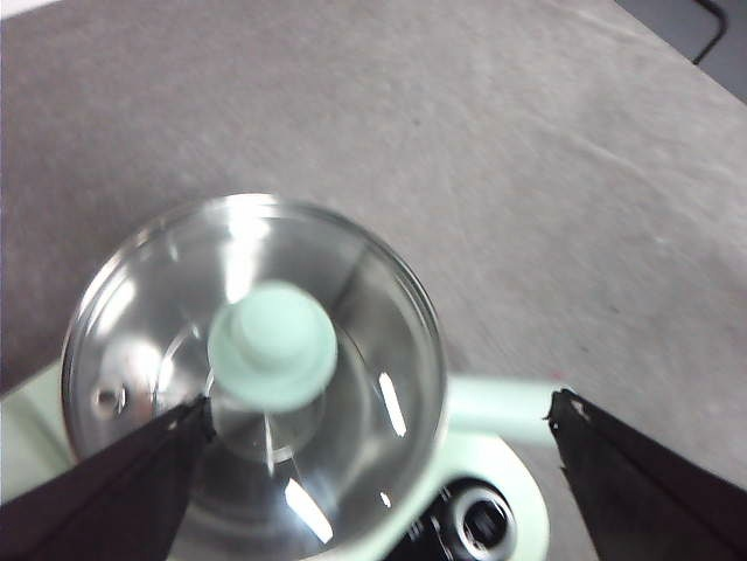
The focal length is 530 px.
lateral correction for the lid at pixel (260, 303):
Left.
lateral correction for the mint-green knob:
Left.
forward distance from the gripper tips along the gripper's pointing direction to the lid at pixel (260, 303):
3 in.
